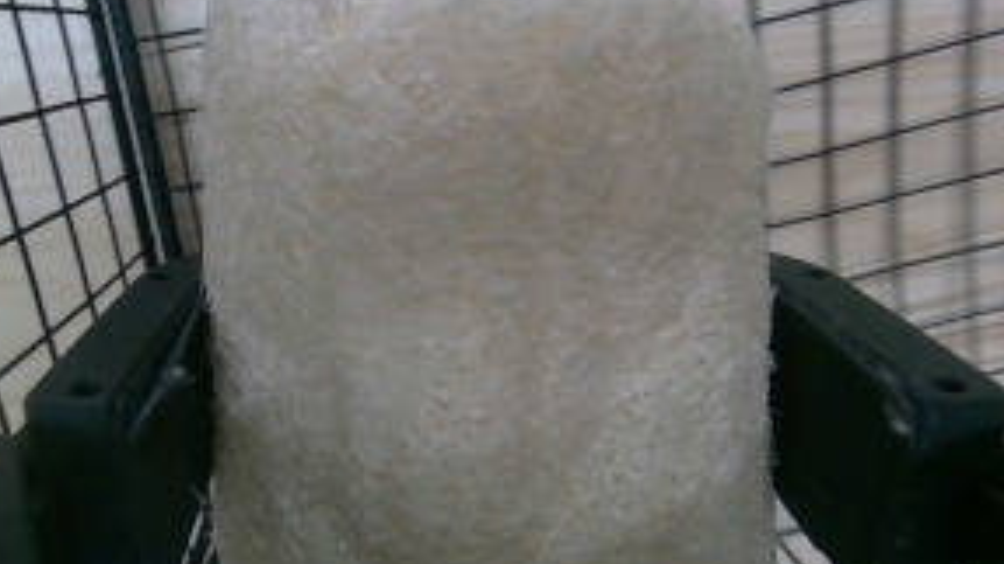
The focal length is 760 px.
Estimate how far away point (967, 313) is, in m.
0.148
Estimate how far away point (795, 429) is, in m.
0.082
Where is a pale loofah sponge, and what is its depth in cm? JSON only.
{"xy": [446, 432], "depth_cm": 6.8}
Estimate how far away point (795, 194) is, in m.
0.144
